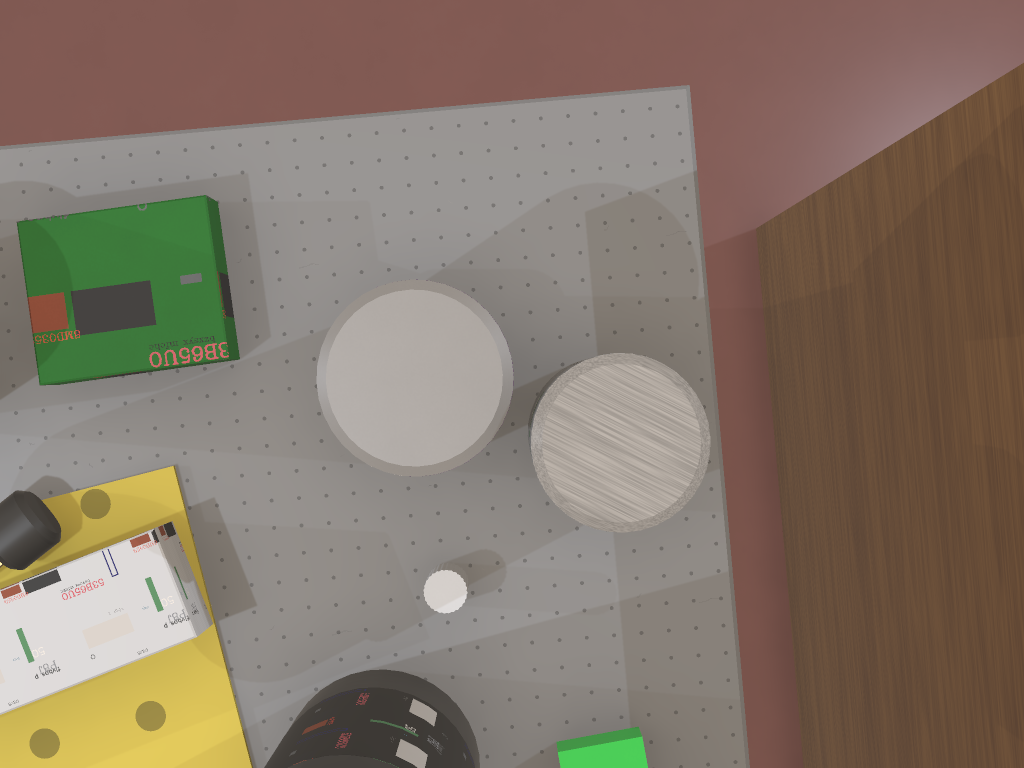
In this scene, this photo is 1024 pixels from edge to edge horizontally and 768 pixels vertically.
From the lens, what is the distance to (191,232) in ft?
2.142

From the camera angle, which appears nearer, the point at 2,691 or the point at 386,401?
the point at 386,401

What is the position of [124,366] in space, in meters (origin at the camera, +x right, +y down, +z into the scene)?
(-0.165, -0.007, 0.653)

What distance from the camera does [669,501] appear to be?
1.835 ft

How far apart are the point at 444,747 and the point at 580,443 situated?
0.134m

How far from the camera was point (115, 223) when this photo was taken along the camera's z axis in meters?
0.653

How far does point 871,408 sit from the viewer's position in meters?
1.147

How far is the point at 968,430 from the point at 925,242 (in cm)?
12.9

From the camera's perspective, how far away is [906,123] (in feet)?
5.213

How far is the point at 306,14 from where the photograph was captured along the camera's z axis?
158.9 centimetres

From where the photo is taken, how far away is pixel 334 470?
68.1cm

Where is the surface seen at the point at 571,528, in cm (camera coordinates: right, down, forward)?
(2.6, 6.4, 68.1)

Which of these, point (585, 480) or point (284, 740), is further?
point (284, 740)

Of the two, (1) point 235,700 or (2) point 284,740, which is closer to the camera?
(2) point 284,740

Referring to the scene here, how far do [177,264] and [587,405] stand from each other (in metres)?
0.203

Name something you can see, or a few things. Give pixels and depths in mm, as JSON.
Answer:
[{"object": "cap", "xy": [446, 588], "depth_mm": 656}]

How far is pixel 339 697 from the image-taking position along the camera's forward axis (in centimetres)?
63.0

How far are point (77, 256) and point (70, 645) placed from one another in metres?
0.164
